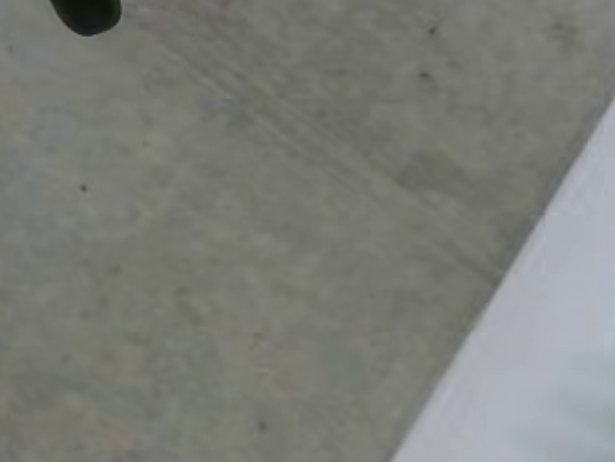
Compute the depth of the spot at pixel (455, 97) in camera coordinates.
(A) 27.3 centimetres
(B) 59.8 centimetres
B
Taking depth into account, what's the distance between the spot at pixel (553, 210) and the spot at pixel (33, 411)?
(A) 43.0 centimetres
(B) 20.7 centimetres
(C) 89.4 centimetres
A
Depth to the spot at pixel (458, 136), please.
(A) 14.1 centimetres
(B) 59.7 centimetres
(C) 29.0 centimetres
B
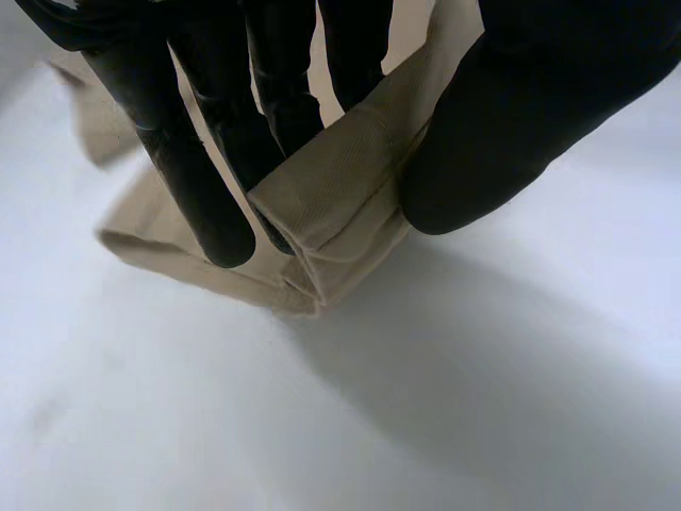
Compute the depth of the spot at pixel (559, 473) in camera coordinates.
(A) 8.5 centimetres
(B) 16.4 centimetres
B
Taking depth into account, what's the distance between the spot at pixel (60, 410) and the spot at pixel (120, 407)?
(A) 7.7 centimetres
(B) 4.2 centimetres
B
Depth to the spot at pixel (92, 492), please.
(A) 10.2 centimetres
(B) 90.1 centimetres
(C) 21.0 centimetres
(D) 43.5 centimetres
C
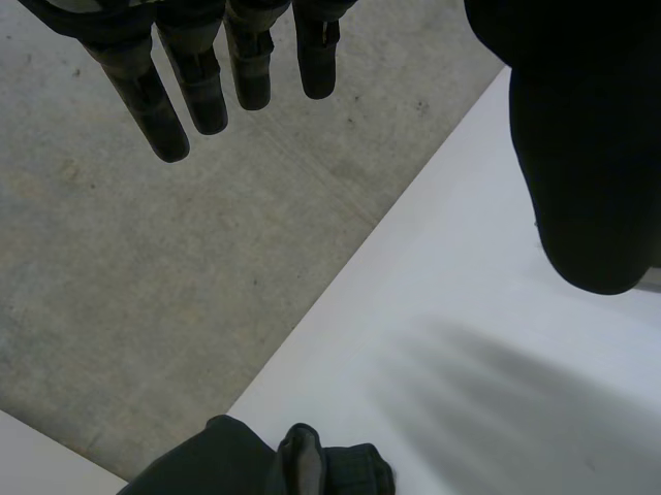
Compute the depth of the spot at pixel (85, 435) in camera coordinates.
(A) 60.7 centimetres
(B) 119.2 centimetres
A
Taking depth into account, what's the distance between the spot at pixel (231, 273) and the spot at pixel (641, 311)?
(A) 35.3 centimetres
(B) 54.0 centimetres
B
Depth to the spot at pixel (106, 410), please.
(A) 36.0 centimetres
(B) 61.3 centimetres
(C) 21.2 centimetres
B
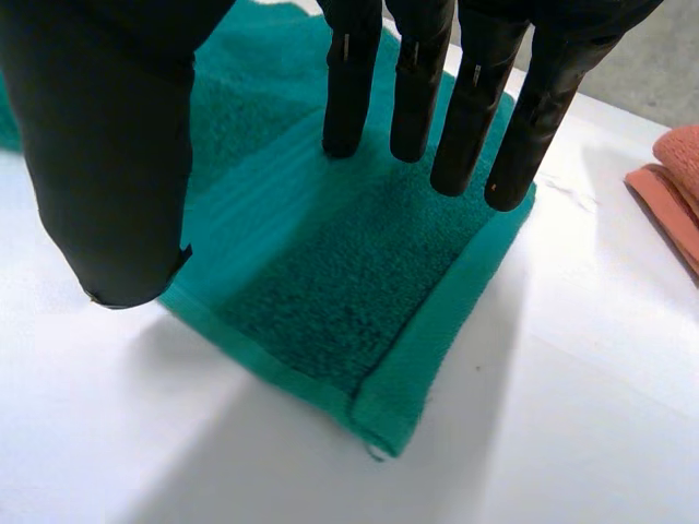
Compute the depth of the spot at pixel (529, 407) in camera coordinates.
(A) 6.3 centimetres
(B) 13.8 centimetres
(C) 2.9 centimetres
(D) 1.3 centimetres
B
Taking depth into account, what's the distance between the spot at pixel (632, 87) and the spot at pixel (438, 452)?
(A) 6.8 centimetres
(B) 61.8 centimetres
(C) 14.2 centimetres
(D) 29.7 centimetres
B
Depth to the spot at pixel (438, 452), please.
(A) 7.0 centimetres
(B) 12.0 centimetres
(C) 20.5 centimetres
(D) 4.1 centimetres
B
